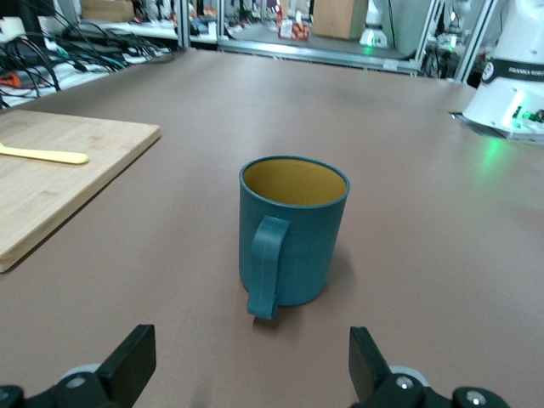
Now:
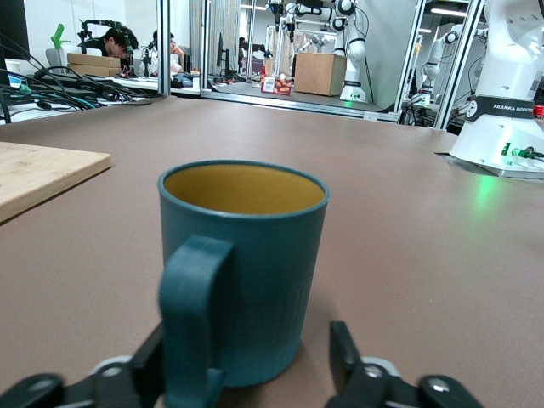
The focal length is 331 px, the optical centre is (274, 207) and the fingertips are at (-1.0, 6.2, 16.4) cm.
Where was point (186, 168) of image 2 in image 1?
[254, 164]
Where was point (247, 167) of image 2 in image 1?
[294, 162]
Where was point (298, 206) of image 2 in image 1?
[330, 197]
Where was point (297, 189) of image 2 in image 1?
[328, 181]
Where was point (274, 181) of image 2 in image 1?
[313, 174]
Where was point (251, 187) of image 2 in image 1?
[297, 179]
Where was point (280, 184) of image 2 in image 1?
[317, 176]
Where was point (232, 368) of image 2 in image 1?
[283, 294]
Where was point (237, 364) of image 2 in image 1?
[286, 291]
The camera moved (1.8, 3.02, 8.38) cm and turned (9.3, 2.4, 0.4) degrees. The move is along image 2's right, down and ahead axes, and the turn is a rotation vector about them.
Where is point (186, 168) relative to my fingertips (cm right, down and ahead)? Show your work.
In image 1: (254, 164)
Lens distortion: small
Without the rotation = (254, 164) rotated by (-9.3, -2.4, -0.4) degrees = (240, 218)
Shift in x = 240 - 186 = 54 px
Pixels from centre = 240 - 274 = -34 px
Depth = (focal length * move right - pixels from centre * move ahead) / shift = (331 * 1.8 - (-34) * 8.38) / 54 = (595.8 - (-284.92)) / 54 = 880.72 / 54 = 16.3 cm
Right of the camera = (x - centre x) * depth / focal length = (186 - 274) * 16.3 / 331 = -4.3 cm
Down from the camera = (y - centre y) * depth / focal length = (168 - 207) * 16.3 / 331 = -1.9 cm
Offset = (right, down, depth) - fingertips = (-4.3, -1.9, 16.3) - (-1.0, 6.2, 16.4) = (-3.3, -8.1, -0.1) cm
Between the fingers? no
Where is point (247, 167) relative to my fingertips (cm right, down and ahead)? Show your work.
In image 1: (294, 162)
Lens distortion: small
Without the rotation = (294, 162) rotated by (-9.3, -2.4, -0.4) degrees = (280, 216)
Shift in y = 216 - 167 = 49 px
Pixels from centre = 216 - 207 = 9 px
Depth = (focal length * move down - pixels from centre * move ahead) / shift = (331 * 3.02 - 9 * 8.38) / 49 = (999.62 - 75.42) / 49 = 924.2 / 49 = 18.9 cm
Right of the camera = (x - centre x) * depth / focal length = (247 - 274) * 18.9 / 331 = -1.5 cm
Down from the camera = (y - centre y) * depth / focal length = (167 - 207) * 18.9 / 331 = -2.3 cm
Offset = (right, down, depth) - fingertips = (-1.5, -2.3, 18.9) - (-1.0, 6.2, 16.4) = (-0.5, -8.5, 2.5) cm
Between the fingers? no
